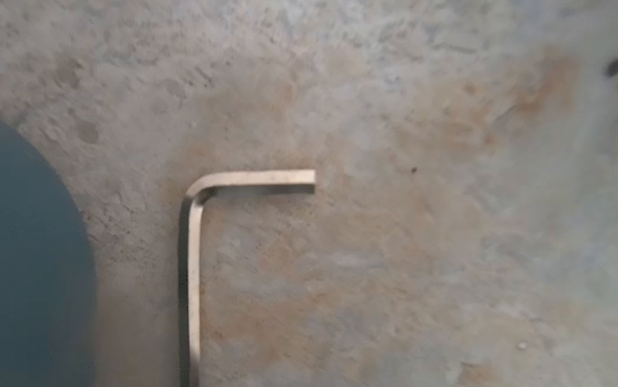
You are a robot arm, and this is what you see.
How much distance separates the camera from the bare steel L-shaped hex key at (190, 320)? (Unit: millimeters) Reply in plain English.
Relative to the camera, the bare steel L-shaped hex key at (190, 320) sits at a depth of 96 millimeters.
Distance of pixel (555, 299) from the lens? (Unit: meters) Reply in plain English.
The camera is separated from pixel (555, 299) by 0.104 meters.
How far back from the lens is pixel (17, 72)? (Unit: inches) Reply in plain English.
The depth of pixel (17, 72) is 3.3 inches.
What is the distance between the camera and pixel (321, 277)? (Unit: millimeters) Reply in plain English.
From where the picture was taken, pixel (321, 277) is about 98 millimeters away.
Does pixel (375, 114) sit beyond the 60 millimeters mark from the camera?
yes
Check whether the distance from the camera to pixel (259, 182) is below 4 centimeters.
no
